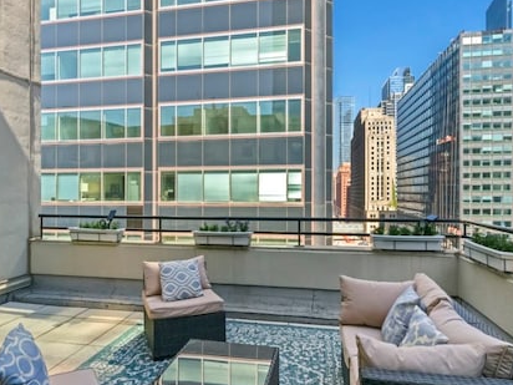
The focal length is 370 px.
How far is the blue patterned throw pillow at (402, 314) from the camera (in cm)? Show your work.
Edge pixels: (413, 286), (387, 342)
Physical size ~ 41.5 cm
Size in pixels = sqrt((413 - 387)**2 + (342 - 286)**2) = 62 px
Distance = focal length * physical size / size in pixels = 370 * 41.5 / 62 = 247.7 cm
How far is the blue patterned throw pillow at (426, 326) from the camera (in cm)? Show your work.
Edge pixels: (401, 340), (447, 340)
Physical size ~ 26.2 cm
Size in pixels = 447 - 401 = 46 px
Distance = focal length * physical size / size in pixels = 370 * 26.2 / 46 = 210.7 cm
